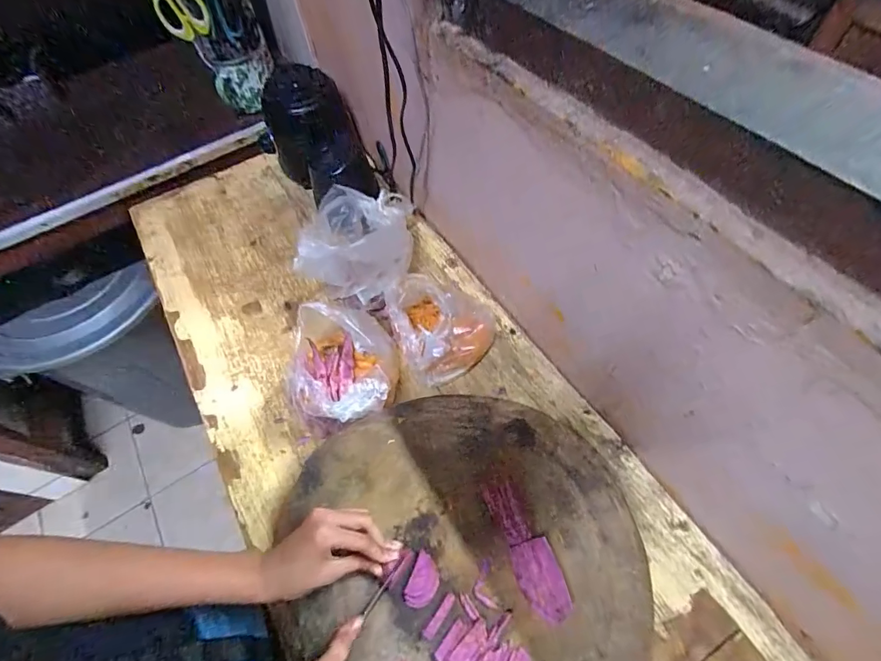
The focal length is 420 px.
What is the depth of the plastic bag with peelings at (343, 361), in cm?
54.2
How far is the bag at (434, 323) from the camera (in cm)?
58.4
